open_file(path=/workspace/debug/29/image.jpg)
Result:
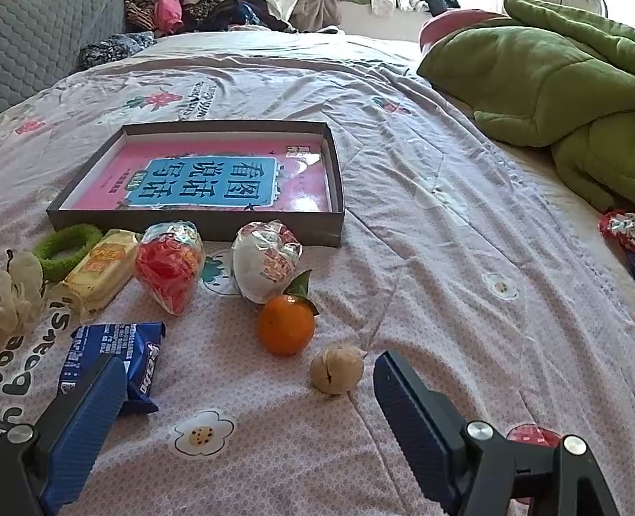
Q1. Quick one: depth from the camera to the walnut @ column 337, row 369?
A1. 20.8 cm

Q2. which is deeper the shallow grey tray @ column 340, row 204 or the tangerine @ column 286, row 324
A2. the shallow grey tray

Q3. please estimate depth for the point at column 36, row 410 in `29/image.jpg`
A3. 16.4 cm

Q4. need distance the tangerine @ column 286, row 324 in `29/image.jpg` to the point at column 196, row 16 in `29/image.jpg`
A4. 195.7 cm

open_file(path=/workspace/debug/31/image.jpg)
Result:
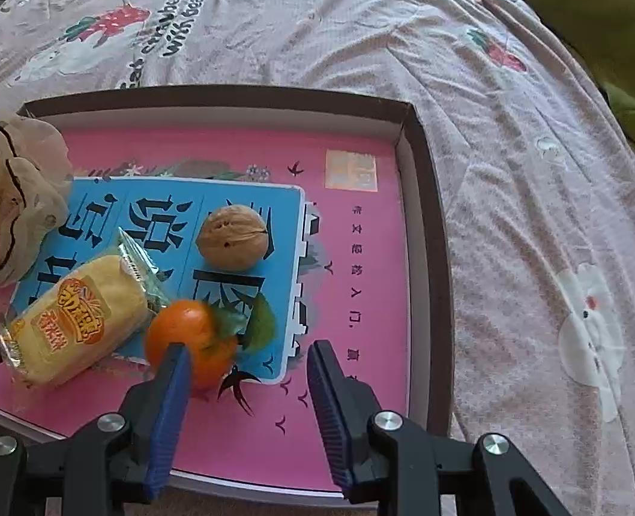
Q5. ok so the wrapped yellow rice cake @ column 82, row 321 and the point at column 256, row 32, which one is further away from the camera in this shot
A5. the point at column 256, row 32

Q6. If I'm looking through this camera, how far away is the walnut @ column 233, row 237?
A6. 16.9 cm

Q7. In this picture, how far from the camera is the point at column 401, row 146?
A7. 23.1 cm

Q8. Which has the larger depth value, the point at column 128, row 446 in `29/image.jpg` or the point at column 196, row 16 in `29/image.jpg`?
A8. the point at column 196, row 16 in `29/image.jpg`

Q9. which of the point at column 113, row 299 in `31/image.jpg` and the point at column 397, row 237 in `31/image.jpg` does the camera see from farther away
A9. the point at column 397, row 237 in `31/image.jpg`

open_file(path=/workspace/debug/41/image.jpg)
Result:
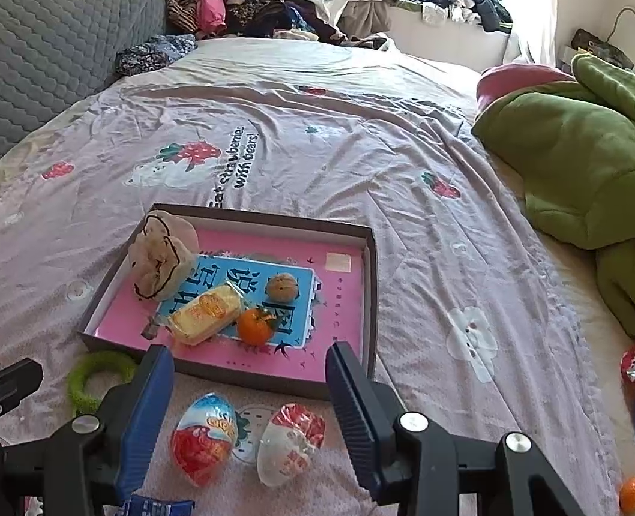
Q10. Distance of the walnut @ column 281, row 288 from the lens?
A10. 39.3 cm

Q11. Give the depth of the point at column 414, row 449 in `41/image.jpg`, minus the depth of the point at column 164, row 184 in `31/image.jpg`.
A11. -13.2 cm

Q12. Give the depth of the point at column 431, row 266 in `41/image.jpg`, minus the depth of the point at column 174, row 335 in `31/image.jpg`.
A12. 34.5 cm

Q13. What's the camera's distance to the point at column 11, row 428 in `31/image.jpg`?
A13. 11.5 cm

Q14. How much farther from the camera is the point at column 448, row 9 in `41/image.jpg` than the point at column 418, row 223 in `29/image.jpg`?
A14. 173.3 cm

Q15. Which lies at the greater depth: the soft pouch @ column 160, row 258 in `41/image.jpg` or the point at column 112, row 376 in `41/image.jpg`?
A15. the soft pouch @ column 160, row 258 in `41/image.jpg`

